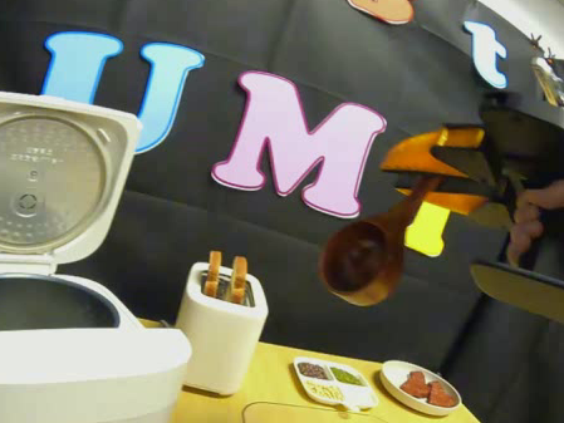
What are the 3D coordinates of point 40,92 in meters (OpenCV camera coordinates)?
(-0.465, -0.317, 0.704)

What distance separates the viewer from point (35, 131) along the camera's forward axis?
412mm

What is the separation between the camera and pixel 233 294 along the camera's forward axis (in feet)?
1.91

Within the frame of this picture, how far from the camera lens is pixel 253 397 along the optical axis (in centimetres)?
58.7

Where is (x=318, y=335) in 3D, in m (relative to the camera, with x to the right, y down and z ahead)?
(0.099, 0.339, 0.949)

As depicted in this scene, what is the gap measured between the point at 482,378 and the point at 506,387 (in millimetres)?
101

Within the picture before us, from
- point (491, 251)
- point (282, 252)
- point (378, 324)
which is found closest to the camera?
point (282, 252)

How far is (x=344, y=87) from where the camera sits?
92.4 cm

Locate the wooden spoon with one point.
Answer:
[368, 250]

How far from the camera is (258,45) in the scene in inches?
33.59

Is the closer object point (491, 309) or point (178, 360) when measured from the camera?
point (178, 360)

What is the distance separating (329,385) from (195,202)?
0.49 meters

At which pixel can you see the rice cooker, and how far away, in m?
(48, 378), 0.215 m

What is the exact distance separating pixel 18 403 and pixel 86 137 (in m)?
0.37

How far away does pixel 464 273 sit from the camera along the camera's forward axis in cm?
110.0

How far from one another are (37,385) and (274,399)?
475 millimetres

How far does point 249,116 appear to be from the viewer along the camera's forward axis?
0.86 m

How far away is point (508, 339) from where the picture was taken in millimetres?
860

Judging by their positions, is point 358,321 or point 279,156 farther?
point 358,321
